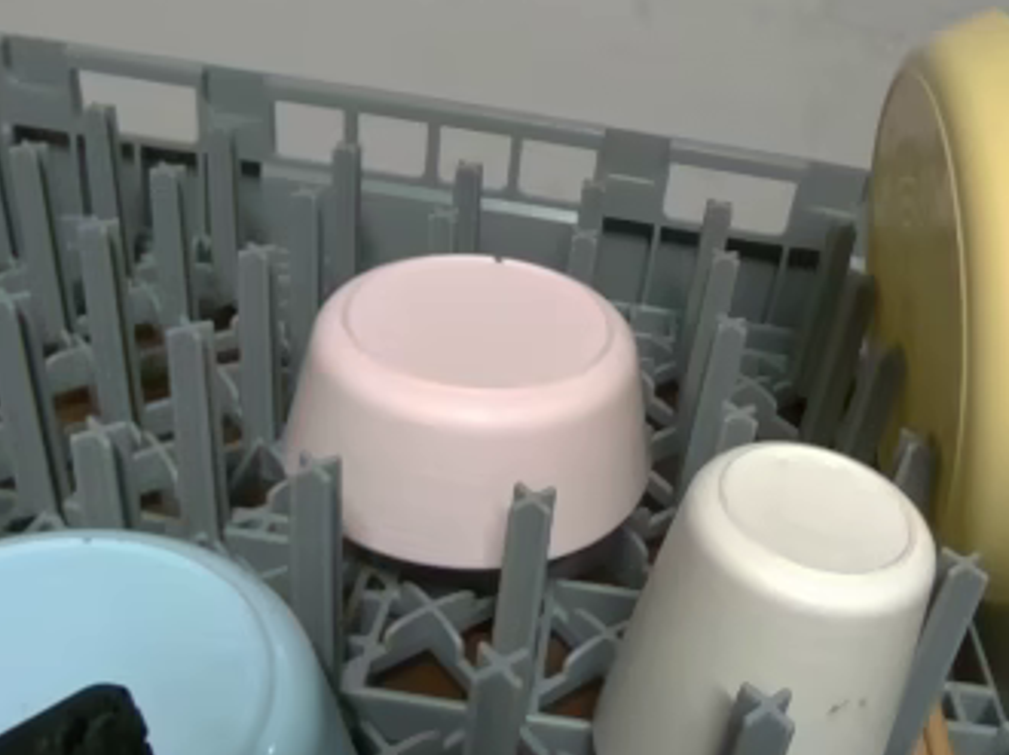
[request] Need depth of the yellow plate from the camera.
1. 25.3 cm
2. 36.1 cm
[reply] 1. 25.3 cm
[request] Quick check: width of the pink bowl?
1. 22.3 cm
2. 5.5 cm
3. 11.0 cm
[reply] 3. 11.0 cm
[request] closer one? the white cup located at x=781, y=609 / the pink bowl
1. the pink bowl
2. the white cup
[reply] 2. the white cup
